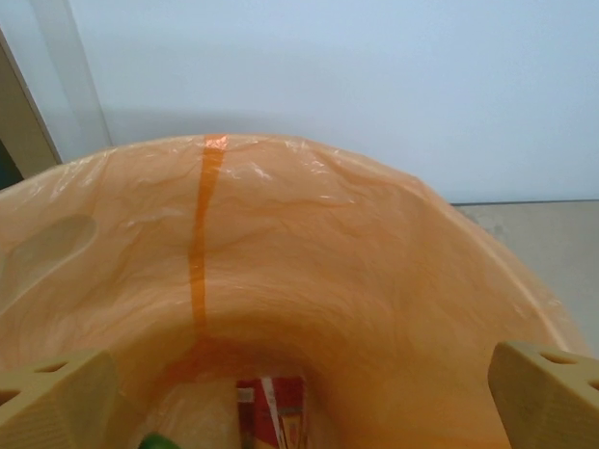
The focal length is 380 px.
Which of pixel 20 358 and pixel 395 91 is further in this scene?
pixel 395 91

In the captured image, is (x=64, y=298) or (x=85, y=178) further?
(x=64, y=298)

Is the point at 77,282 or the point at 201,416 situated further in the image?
the point at 201,416

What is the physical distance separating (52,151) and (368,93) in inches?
14.82

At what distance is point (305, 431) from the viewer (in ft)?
1.217

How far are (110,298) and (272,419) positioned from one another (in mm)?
224

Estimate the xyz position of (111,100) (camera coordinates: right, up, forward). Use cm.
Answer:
(-20.3, 13.4, 40.1)

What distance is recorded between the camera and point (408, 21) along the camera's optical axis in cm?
38.0

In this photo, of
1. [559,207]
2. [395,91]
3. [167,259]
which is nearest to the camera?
[167,259]

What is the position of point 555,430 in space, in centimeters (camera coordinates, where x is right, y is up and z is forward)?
(4.8, -3.9, 7.1)

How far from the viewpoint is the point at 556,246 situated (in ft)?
1.983

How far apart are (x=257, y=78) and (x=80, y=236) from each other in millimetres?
277

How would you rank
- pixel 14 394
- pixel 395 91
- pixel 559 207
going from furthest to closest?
1. pixel 559 207
2. pixel 395 91
3. pixel 14 394

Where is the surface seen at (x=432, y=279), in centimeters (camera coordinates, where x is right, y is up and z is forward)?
(7.3, -3.0, 20.6)

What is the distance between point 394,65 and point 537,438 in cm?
41.1

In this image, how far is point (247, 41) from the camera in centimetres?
37.2

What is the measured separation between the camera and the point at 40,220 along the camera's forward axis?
170 mm

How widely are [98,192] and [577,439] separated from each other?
0.645 feet

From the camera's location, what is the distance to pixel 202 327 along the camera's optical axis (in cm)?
33.4

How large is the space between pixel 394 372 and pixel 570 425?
0.208 meters

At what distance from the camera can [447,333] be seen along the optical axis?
0.686 ft

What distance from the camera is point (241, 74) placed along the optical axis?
1.311ft

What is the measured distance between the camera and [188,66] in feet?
1.259
